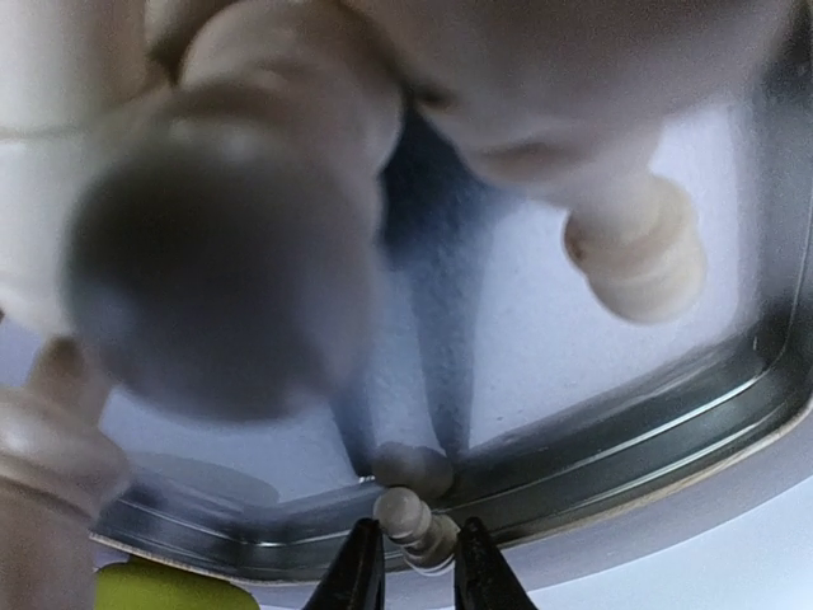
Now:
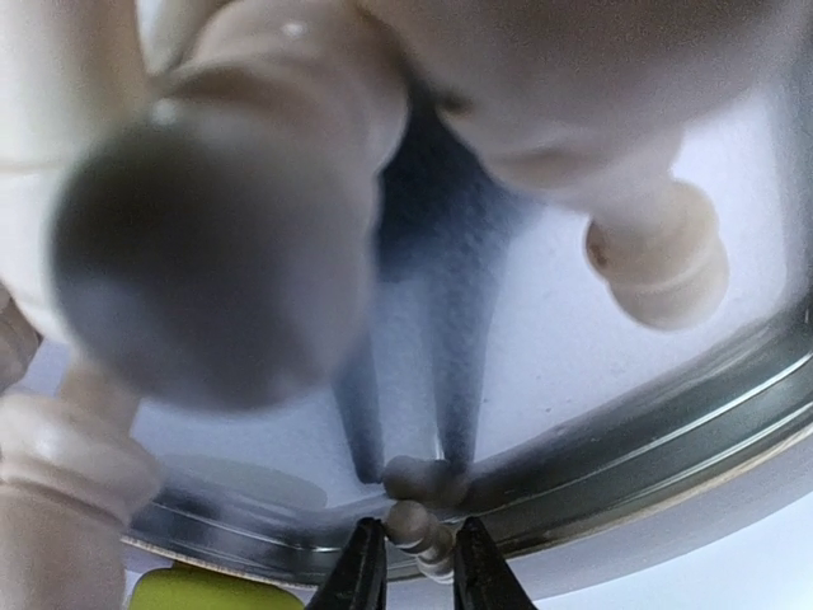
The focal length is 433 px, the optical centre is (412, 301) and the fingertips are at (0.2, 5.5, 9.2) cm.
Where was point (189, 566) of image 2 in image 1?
[140, 558]
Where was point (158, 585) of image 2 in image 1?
[116, 581]
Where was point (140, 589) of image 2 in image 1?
[98, 585]
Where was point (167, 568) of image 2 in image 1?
[123, 563]
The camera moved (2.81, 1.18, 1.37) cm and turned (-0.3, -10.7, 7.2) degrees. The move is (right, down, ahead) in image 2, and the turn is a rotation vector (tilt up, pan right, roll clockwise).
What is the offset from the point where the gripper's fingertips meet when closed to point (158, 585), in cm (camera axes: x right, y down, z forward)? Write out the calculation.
Match in image 1: (116, 581)
Lens distortion: noticeable, but triangulation still works here
With the camera's turn undone = (116, 581) rotated by (0.3, 10.7, -7.2) degrees = (255, 579)
Shift in x = 255 - 158 = 97 px
Pixels from centre = 255 - 412 = -157 px
Depth = (focal length * move right - pixels from centre * move ahead) / shift = (433 * 2.81 - (-157) * 1.37) / 97 = (1216.73 - (-215.09)) / 97 = 1431.82 / 97 = 14.8 cm
Right of the camera ~ -12.0 cm
Down from the camera ~ 13.3 cm
From the fingertips = (right, down, depth) - fingertips = (-12.0, 13.3, 14.8) - (0.2, 5.5, 9.2) = (-12.2, 7.8, 5.6) cm
Between the fingers? no
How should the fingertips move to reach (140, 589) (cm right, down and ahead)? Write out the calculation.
Match in image 1: (98, 585)
Lens distortion: noticeable, but triangulation still works here
With the camera's turn undone = (98, 585) rotated by (0.3, 10.7, -7.2) degrees = (241, 583)
Shift in x = 241 - 140 = 101 px
Pixels from centre = 241 - 412 = -171 px
Depth = (focal length * move right - pixels from centre * move ahead) / shift = (433 * 2.81 - (-171) * 1.37) / 101 = (1216.73 - (-234.27)) / 101 = 1451 / 101 = 14.4 cm
Right of the camera ~ -12.9 cm
Down from the camera ~ 13.6 cm
From the fingertips = (right, down, depth) - fingertips = (-12.9, 13.6, 14.4) - (0.2, 5.5, 9.2) = (-13.1, 8.1, 5.2) cm
Between the fingers? no
